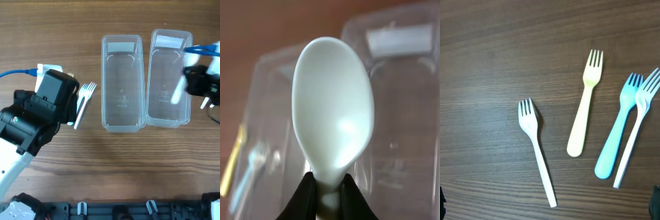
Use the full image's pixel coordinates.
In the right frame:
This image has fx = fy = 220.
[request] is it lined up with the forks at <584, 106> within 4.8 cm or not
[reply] no
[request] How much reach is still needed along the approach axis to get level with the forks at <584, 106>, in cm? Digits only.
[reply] 22.3
